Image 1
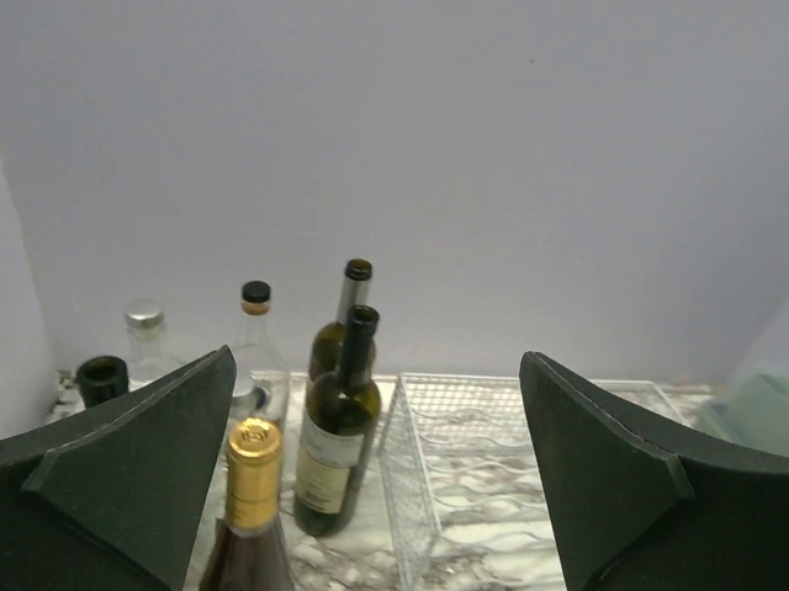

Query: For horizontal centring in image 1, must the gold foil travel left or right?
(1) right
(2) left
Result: 1
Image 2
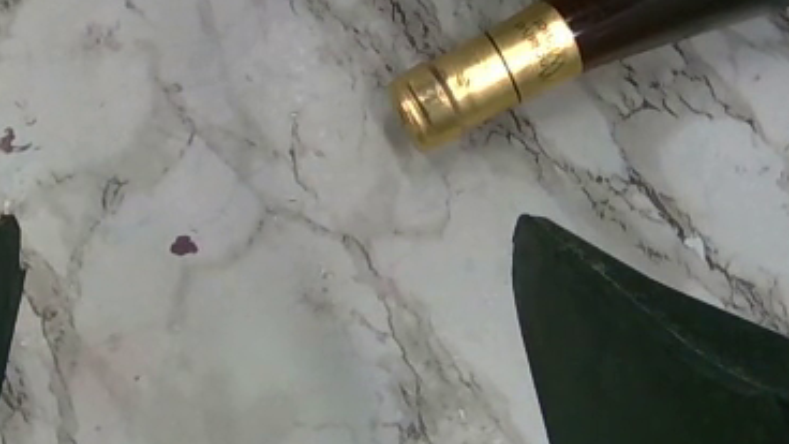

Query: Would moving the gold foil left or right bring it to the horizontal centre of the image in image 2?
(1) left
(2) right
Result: 1
